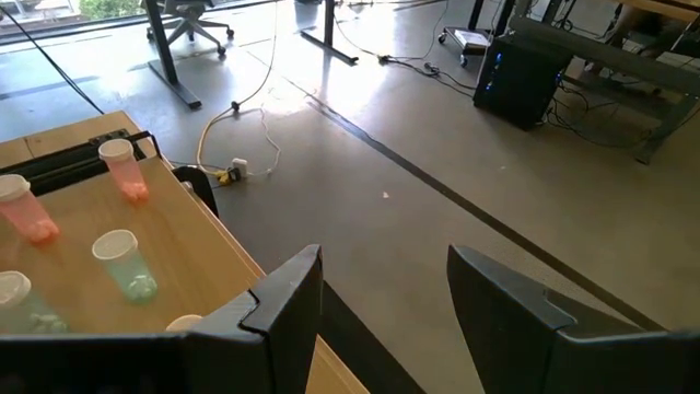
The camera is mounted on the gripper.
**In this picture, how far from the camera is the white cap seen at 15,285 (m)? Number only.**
0.216

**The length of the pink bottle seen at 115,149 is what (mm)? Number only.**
62

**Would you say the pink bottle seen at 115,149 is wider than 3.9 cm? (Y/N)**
N

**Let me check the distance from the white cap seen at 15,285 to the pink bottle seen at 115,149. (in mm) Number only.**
143

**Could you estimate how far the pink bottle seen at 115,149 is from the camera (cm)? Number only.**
32.0

